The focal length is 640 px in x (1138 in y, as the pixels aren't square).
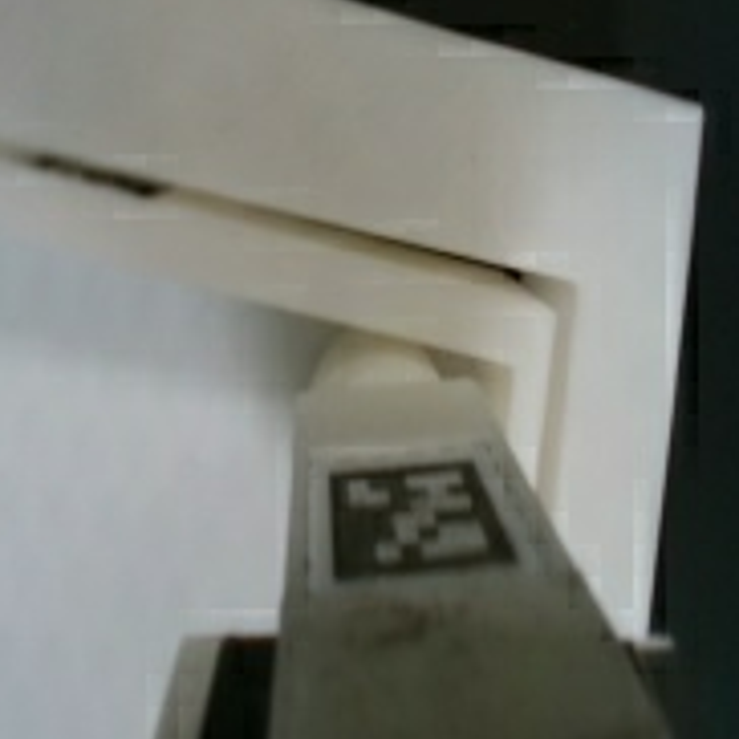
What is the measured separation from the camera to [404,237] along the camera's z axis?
104 millimetres

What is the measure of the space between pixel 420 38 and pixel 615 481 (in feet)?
0.182

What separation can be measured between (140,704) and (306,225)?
0.236 feet

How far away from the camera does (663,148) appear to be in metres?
0.107

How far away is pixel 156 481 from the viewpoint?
0.131 meters

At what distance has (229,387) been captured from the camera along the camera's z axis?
5.13 inches

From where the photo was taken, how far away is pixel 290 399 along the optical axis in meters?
0.132

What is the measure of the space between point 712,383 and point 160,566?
0.122 meters

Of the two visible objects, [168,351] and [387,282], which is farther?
[168,351]

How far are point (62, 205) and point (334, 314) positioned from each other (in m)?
0.043

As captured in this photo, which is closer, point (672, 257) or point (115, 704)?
point (672, 257)

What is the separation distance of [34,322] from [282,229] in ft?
0.184

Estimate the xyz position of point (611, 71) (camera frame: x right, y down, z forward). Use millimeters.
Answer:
(50, -35, 132)

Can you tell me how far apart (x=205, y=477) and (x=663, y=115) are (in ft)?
0.308

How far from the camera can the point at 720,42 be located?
134 mm

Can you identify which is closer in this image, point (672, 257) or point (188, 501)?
point (672, 257)

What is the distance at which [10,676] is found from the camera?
0.435ft

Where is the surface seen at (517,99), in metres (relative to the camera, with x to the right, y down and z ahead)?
(0.024, -0.025, 0.103)

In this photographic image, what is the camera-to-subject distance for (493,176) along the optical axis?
0.104m

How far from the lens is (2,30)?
95 millimetres

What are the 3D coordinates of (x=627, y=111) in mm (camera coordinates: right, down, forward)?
(43, -24, 105)
